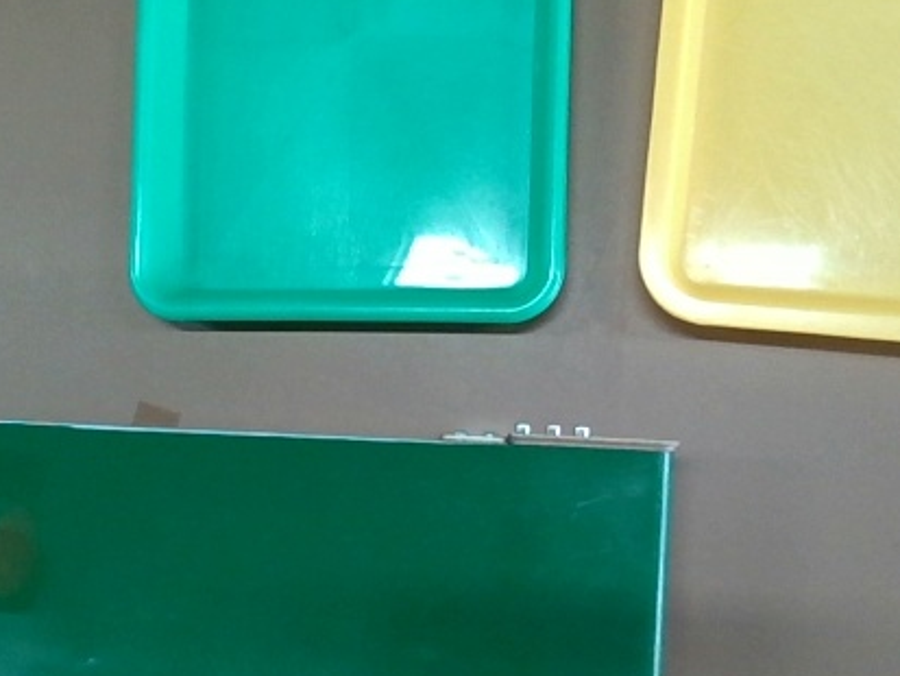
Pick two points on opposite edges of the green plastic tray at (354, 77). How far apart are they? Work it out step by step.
Actual size: about 25.1 cm
Opposite edges: (136, 113), (567, 113)
Apparent size = 567 - 136 = 431 px
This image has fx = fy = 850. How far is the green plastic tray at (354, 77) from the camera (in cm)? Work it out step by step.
Depth = focal length * actual size / apparent size = 850 * 25.1 / 431 = 49.5 cm
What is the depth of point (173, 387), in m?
0.516
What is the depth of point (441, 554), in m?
0.418
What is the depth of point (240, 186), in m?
0.507
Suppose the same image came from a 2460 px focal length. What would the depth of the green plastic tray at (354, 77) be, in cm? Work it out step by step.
Depth = focal length * actual size / apparent size = 2460 * 25.1 / 431 = 143.3 cm
